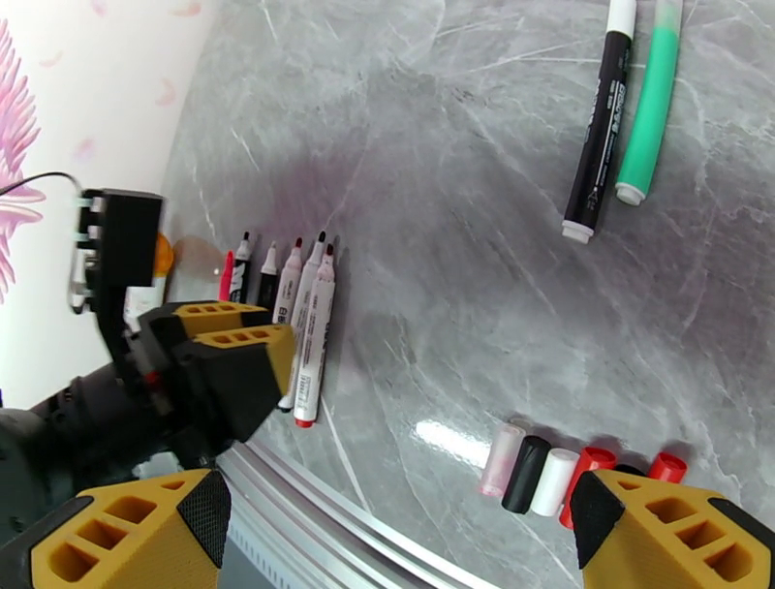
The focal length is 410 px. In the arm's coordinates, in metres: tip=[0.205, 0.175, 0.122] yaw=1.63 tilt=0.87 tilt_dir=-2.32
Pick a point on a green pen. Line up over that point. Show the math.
Green pen: at (649, 97)
Spot straight below the gripper: (560, 419)
Offset right in the picture ≈ 0.064 m
Offset up in the picture ≈ 0.144 m
Picture right, in the arm's axes = (cos(yaw), sin(yaw)) = (cos(1.63), sin(1.63)) = (-0.059, 0.998)
Picture up, in the arm's axes = (-sin(yaw), cos(yaw)) = (-0.998, -0.059)
Move = offset right · picture right + offset up · picture up = 0.064 · (-0.059, 0.998) + 0.144 · (-0.998, -0.059) = (-0.147, 0.055) m
Target = tip + move = (0.205, 0.175) + (-0.147, 0.055) = (0.058, 0.230) m
Distance to move = √((-0.147)² + 0.055²) = 0.157 m
Already lined up (within 0.02 m)? 0.157 ≥ 0.02, so no
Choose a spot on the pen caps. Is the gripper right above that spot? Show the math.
Pen caps: at (546, 476)
Spot straight below the gripper: (560, 419)
Offset right in the picture ≈ -0.001 m
Offset up in the picture ≈ -0.025 m
Picture right, in the arm's axes = (cos(yaw), sin(yaw)) = (cos(1.63), sin(1.63)) = (-0.059, 0.998)
Picture up, in the arm's axes = (-sin(yaw), cos(yaw)) = (-0.998, -0.059)
Move = offset right · picture right + offset up · picture up = -0.001 · (-0.059, 0.998) + (-0.025) · (-0.998, -0.059) = (0.025, 0.000) m
Target = tip + move = (0.205, 0.175) + (0.025, 0.000) = (0.230, 0.175) m
Distance to move = √(0.025² + 0.000²) = 0.025 m
Lined up (within 0.02 m)? 0.025 ≥ 0.02, so no
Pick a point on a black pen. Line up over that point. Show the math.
Black pen: at (601, 126)
Spot straight below the gripper: (560, 419)
Offset right in the picture ≈ 0.036 m
Offset up in the picture ≈ 0.132 m
Picture right, in the arm's axes = (cos(yaw), sin(yaw)) = (cos(1.63), sin(1.63)) = (-0.059, 0.998)
Picture up, in the arm's axes = (-sin(yaw), cos(yaw)) = (-0.998, -0.059)
Move = offset right · picture right + offset up · picture up = 0.036 · (-0.059, 0.998) + 0.132 · (-0.998, -0.059) = (-0.134, 0.028) m
Target = tip + move = (0.205, 0.175) + (-0.134, 0.028) = (0.071, 0.203) m
Distance to move = √((-0.134)² + 0.028²) = 0.137 m
Already lined up (within 0.02 m)? 0.137 ≥ 0.02, so no
